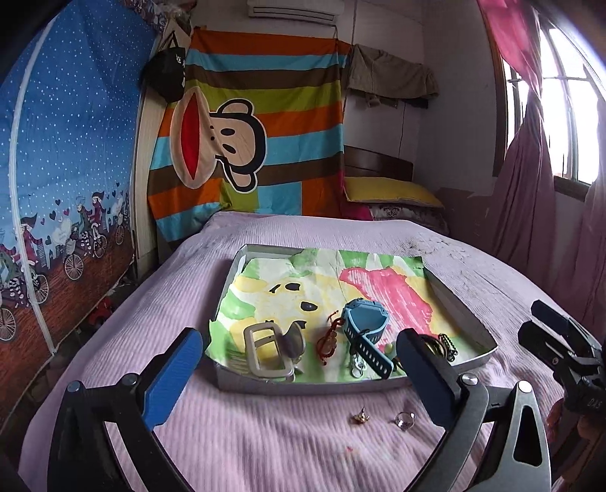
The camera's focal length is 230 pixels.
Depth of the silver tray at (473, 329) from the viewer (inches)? 10.8 in or so.
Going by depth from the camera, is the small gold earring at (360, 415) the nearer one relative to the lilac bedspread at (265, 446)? No
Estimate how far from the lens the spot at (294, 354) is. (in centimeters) The camera is 19.0 cm from the spot at (294, 354).
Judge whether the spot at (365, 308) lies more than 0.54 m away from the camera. No
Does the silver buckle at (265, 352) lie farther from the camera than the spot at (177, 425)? Yes
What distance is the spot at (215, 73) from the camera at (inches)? It's 45.6 in away.
